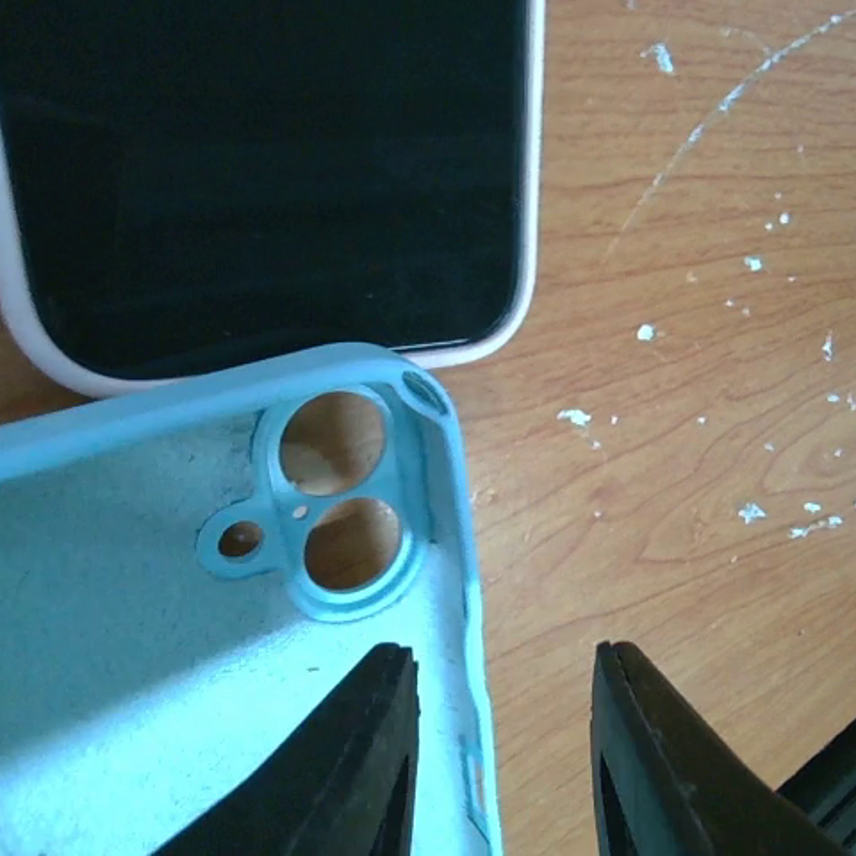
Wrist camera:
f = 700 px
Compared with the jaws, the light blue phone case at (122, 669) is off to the left.
